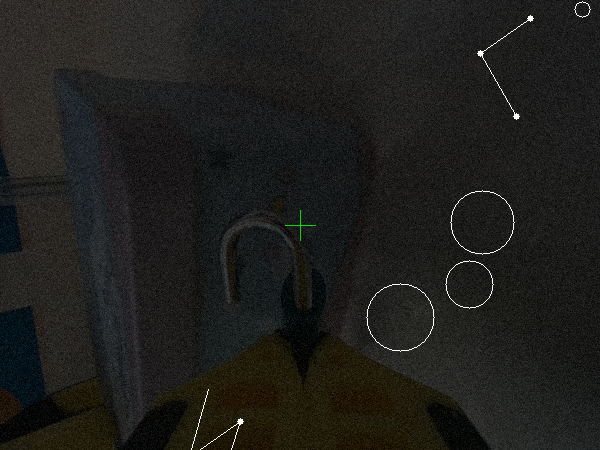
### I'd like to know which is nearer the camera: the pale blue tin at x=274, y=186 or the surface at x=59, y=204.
Going with the pale blue tin at x=274, y=186.

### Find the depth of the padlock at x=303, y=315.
I'd estimate 0.087 metres.

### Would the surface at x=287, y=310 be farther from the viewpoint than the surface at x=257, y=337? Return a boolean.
False

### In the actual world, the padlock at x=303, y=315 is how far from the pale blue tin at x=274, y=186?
Close to 0.035 metres.

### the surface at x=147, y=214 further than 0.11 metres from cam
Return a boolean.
False

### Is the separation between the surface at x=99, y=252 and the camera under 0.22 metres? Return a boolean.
True

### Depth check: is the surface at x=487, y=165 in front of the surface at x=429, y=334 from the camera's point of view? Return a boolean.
True

